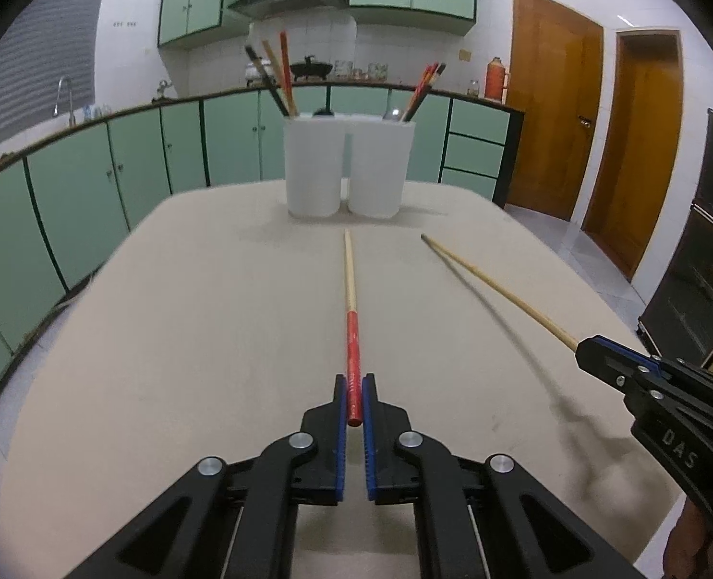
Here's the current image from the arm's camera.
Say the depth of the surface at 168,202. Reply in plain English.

The z-distance from the camera to the surface at 168,202 is 40.8 centimetres.

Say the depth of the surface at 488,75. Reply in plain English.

The z-distance from the camera to the surface at 488,75 is 140.4 centimetres.

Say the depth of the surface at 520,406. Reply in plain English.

The z-distance from the camera to the surface at 520,406 is 15.3 centimetres.

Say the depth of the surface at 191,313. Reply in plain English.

The z-distance from the camera to the surface at 191,313 is 20.1 centimetres.

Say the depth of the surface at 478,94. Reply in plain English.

The z-distance from the camera to the surface at 478,94 is 145.3 centimetres.

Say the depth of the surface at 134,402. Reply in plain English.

The z-distance from the camera to the surface at 134,402 is 13.3 centimetres.

